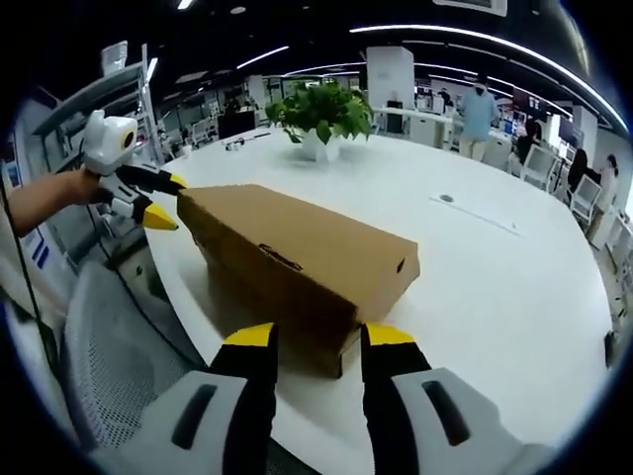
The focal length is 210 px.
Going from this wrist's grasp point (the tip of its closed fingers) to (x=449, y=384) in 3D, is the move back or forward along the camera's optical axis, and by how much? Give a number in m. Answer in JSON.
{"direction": "back", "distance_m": 0.082}

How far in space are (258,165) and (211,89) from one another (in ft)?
20.34

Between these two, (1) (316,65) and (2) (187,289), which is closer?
(2) (187,289)

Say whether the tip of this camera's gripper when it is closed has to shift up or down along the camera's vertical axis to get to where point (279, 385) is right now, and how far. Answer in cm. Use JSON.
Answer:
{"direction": "down", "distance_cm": 11.4}

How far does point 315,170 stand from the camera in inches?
25.87

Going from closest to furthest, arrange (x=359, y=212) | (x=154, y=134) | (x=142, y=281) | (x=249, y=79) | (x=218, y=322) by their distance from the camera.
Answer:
(x=218, y=322)
(x=359, y=212)
(x=142, y=281)
(x=154, y=134)
(x=249, y=79)

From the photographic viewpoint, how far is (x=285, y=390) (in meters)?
0.18

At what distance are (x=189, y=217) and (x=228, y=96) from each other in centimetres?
667.3

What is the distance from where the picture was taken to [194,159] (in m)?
1.06

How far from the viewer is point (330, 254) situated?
0.13 m

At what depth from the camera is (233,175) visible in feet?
2.31

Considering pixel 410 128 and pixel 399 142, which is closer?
pixel 399 142

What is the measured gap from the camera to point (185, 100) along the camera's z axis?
4235 millimetres

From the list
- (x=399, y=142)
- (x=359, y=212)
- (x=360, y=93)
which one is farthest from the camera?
(x=399, y=142)

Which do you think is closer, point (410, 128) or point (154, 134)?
point (154, 134)

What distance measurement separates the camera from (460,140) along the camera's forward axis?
204.1 centimetres

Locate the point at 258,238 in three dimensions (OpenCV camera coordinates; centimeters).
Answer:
(-4.1, 0.4, 14.3)

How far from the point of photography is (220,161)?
0.91 meters

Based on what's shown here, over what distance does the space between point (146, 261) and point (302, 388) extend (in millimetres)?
2019

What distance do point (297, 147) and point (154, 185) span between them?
30.60 inches

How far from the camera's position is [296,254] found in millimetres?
131

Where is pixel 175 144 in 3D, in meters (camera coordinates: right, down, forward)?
(-3.674, -2.303, 4.126)

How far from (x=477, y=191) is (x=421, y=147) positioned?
457 mm

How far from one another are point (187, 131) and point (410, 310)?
6473 millimetres

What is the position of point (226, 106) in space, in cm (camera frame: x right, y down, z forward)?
(-270.3, -381.0, 496.2)

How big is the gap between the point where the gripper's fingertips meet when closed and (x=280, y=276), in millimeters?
45

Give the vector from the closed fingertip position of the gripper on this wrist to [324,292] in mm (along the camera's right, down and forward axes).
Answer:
(-7, -24, -19)
